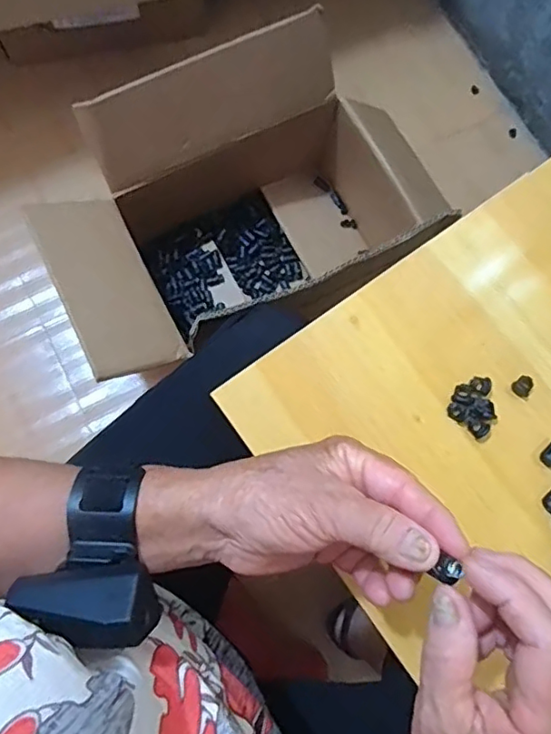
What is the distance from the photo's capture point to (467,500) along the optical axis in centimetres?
37.9

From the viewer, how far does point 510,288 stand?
41.9cm

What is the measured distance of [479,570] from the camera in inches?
9.85

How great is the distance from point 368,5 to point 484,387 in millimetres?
975

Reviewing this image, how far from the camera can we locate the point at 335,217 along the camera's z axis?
0.96 meters

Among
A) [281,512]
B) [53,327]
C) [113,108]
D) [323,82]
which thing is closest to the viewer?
[281,512]

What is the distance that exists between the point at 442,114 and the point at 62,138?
26.99 inches

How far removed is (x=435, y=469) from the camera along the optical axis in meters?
0.38

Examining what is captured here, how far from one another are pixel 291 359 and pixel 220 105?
471mm

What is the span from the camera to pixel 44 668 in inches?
8.43

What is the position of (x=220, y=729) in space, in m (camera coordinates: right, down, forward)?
(-0.027, 0.176, 0.282)

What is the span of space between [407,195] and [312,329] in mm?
518

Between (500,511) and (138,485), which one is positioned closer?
(138,485)

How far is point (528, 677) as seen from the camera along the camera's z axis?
8.99 inches

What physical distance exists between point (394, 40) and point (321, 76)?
41.6cm

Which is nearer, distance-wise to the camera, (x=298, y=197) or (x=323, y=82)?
(x=323, y=82)

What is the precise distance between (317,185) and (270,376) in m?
0.66

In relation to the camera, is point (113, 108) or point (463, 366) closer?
point (463, 366)

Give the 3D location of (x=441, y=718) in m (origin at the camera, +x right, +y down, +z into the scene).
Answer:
(0.069, 0.146, 0.242)

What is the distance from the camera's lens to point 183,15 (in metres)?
1.00

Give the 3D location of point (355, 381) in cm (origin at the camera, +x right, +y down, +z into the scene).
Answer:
(5.6, 1.0, 39.9)

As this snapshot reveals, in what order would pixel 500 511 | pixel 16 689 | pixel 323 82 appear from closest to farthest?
pixel 16 689 < pixel 500 511 < pixel 323 82

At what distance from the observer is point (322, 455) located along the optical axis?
295 millimetres
